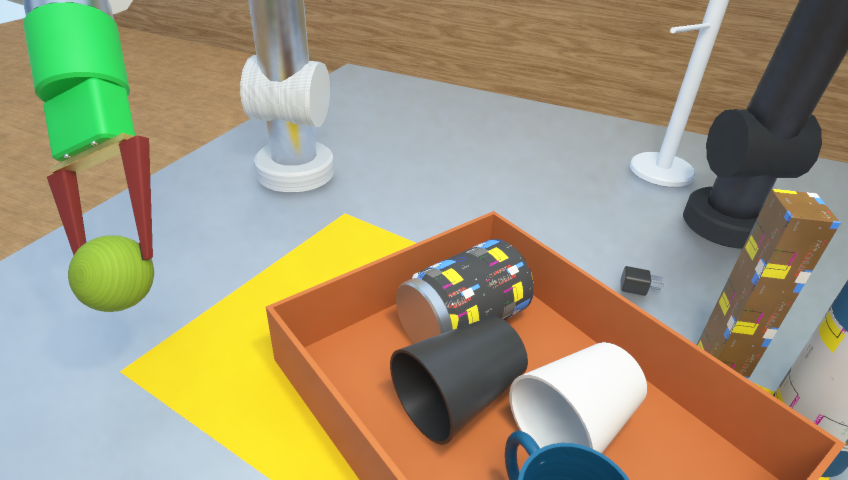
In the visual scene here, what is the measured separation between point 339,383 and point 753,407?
0.376m

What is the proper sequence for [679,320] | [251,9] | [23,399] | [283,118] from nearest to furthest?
[23,399] → [679,320] → [251,9] → [283,118]

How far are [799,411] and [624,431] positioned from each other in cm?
14.5

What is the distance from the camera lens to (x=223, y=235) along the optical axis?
2.438 ft

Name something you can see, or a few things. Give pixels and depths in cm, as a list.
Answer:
- cup (459, 375): 46.2 cm

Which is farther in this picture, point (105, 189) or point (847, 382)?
point (105, 189)

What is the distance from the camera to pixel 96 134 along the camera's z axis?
1.548 feet

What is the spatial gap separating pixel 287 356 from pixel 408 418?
128mm

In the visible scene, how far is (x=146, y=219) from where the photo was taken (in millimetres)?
472

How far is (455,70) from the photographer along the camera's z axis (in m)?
3.264

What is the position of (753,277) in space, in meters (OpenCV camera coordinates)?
(0.290, 0.033, 0.488)

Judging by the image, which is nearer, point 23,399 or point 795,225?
point 795,225

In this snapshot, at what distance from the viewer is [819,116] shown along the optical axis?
264.0 centimetres

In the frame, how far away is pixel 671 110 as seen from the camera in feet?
9.498

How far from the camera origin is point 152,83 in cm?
329.8

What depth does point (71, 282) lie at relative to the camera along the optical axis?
1.497 ft

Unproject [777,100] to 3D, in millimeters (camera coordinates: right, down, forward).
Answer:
(428, -169, 671)

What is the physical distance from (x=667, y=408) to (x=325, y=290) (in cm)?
35.7
